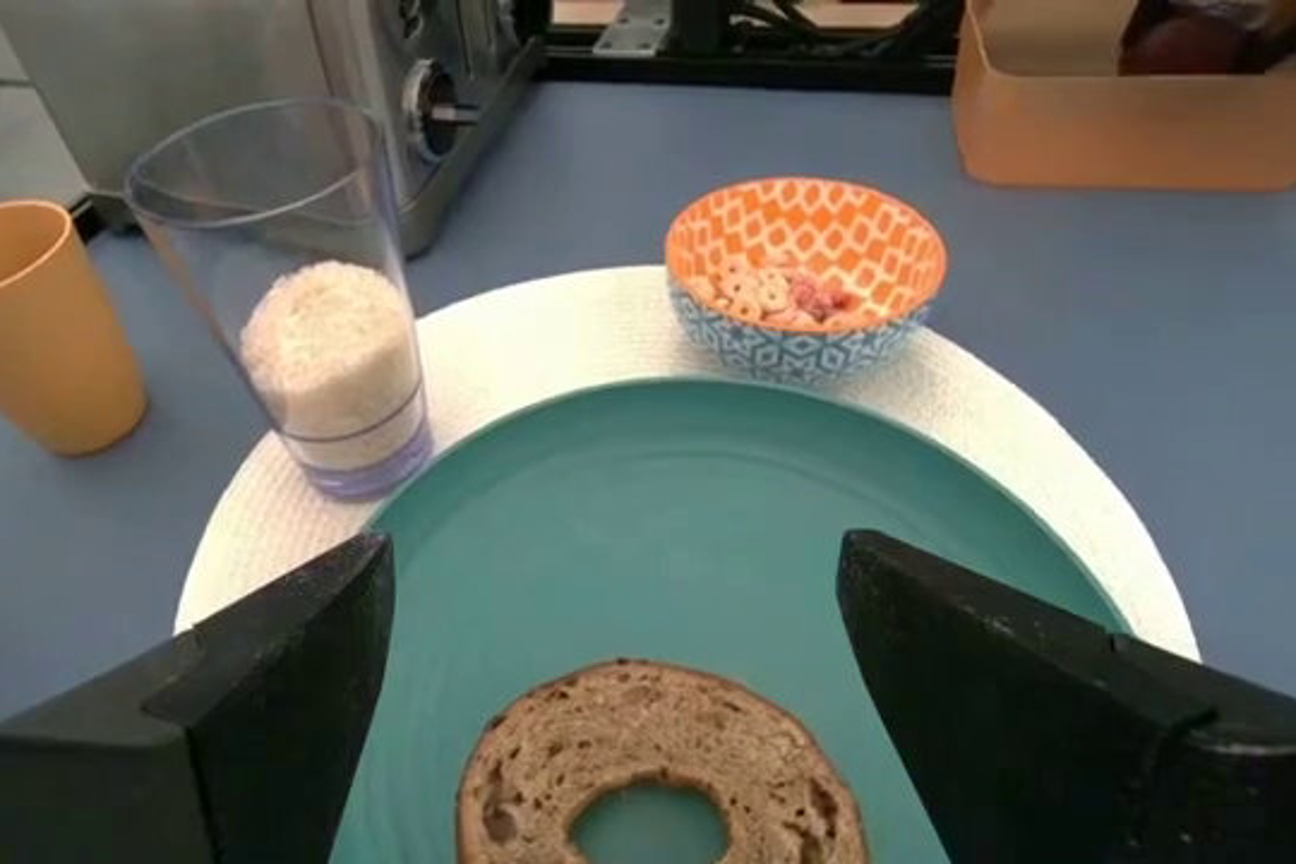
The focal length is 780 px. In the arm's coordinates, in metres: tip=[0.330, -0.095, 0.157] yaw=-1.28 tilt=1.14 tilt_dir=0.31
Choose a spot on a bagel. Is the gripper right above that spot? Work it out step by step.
Bagel: pixel (661, 769)
Spot straight below the gripper: below the image
Gap right in the image ≈ 0.017 m
Gap up in the image ≈ 0.028 m
Image right, in the arm's axes = (cos(yaw), sin(yaw)) = (cos(-1.28), sin(-1.28)) = (0.287, -0.958)
Image up, in the arm's axes = (-sin(yaw), cos(yaw)) = (0.958, 0.287)
Move = gap right * image right + gap up * image up = 0.017 * (0.287, -0.958) + 0.028 * (0.958, 0.287) = (0.032, -0.008) m
Target = tip + move = (0.330, -0.095) + (0.032, -0.008) = (0.362, -0.103) m
Distance to move = sqrt(0.032^2 + (-0.008)^2) = 0.033 m
Lined up (within 0.02 m)? 0.033 >= 0.02, so no
